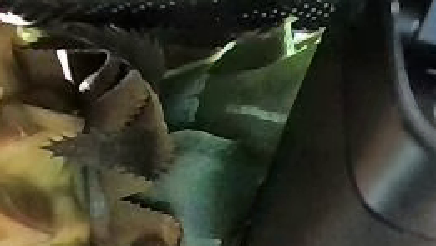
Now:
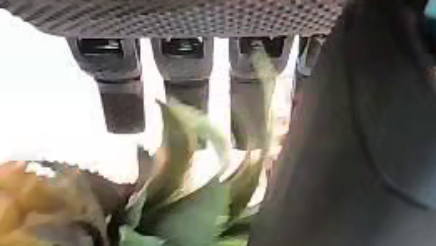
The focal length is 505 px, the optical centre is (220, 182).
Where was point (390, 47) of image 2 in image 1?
on the gripper
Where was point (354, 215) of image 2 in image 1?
on the gripper
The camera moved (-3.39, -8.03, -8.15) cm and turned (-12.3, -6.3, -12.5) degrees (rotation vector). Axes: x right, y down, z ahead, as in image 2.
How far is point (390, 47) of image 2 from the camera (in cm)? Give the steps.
Match in image 1: it moves with the camera, so can't triangulate
Depth by eye ≈ 5.1 cm
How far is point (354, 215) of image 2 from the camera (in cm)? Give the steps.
Match in image 1: it moves with the camera, so can't triangulate
Depth by eye ≈ 5.6 cm
